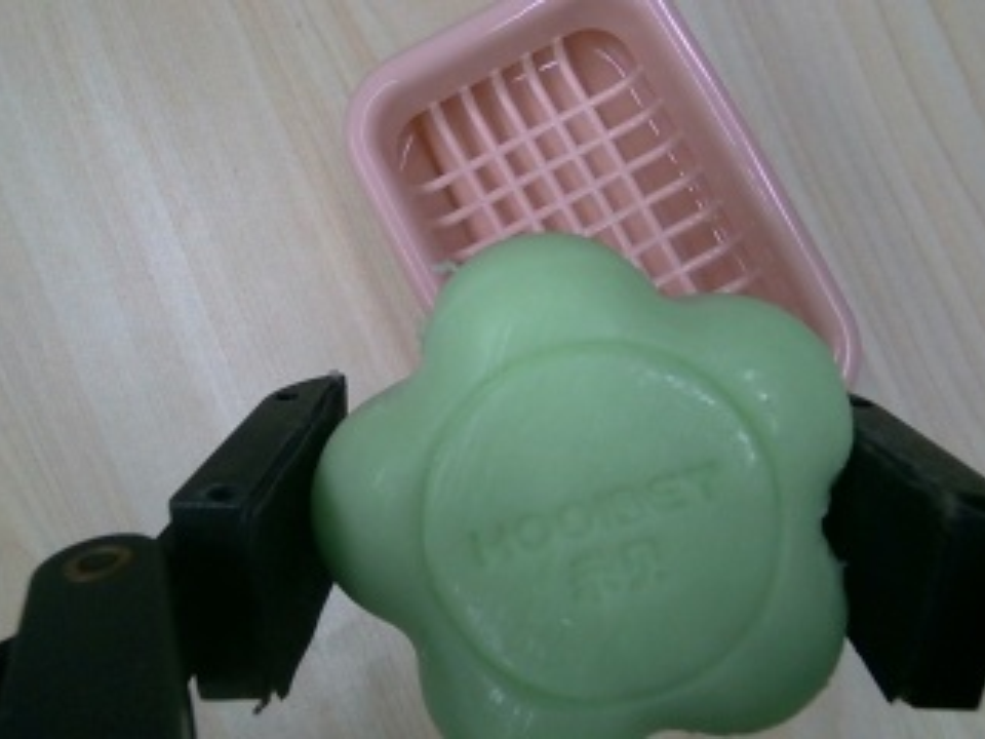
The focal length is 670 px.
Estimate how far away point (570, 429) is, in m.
0.069
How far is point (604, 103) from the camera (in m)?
0.172
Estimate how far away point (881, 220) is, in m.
0.183
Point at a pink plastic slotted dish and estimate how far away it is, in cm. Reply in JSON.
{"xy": [546, 121], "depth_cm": 17.2}
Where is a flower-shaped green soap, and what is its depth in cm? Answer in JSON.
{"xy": [570, 491], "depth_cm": 6.9}
